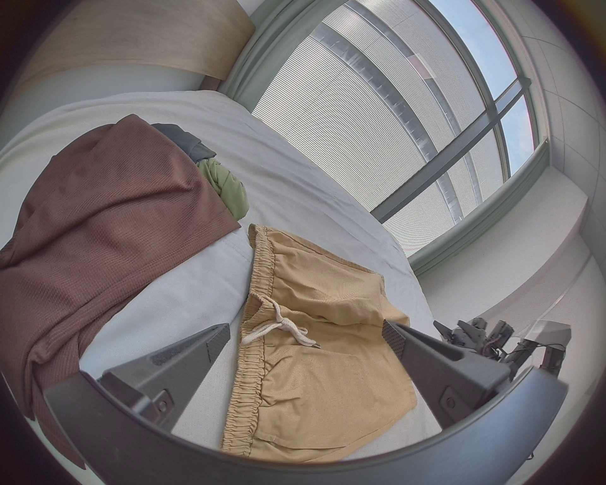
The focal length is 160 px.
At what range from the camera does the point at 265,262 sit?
0.712ft

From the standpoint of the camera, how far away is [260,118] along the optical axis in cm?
93.6

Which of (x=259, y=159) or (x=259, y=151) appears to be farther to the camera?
(x=259, y=151)

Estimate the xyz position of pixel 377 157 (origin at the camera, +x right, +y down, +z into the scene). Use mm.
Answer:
(594, -685, 1153)

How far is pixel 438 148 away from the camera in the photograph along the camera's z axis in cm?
105.6

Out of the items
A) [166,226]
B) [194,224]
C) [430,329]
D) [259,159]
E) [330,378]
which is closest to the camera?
[166,226]

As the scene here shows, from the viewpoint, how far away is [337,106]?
2.954ft

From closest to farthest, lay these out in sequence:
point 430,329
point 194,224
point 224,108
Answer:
point 194,224 < point 224,108 < point 430,329

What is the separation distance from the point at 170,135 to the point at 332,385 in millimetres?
472

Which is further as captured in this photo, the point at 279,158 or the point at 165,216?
the point at 279,158

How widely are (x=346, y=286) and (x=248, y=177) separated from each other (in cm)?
33.2

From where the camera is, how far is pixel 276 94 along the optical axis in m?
0.835

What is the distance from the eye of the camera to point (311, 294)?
0.221 m

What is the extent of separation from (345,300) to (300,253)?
0.103m

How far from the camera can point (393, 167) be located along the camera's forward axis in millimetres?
1208

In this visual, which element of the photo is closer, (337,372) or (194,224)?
(194,224)

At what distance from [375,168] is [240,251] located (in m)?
1.371

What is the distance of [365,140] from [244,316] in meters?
1.347

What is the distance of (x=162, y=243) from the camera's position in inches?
5.21

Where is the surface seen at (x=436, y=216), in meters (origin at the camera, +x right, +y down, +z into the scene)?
(1.363, -0.265, 1.380)

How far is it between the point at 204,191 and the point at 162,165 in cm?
6.8

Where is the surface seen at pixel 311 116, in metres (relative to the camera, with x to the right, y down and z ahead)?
(0.056, -0.864, 0.948)

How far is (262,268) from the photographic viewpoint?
210mm
